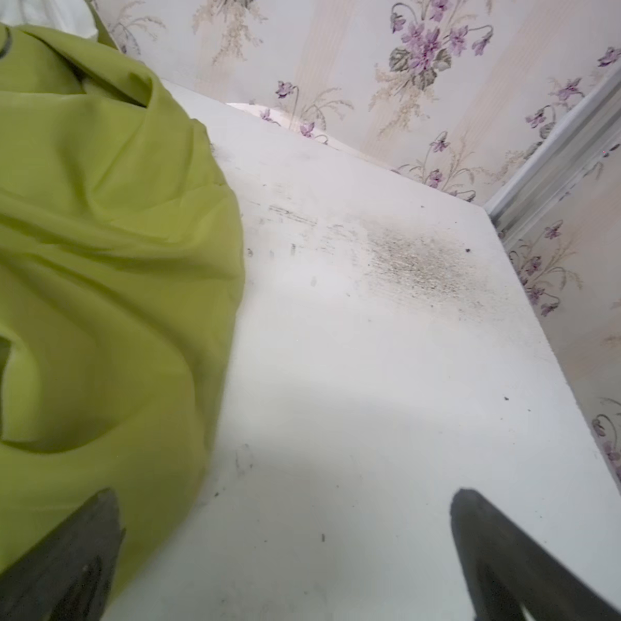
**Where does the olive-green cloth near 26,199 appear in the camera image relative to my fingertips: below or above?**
above

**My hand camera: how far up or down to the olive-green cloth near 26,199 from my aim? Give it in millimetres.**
60 up

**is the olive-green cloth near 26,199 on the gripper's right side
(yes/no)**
no

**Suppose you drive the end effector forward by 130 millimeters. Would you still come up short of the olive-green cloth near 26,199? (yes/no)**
no

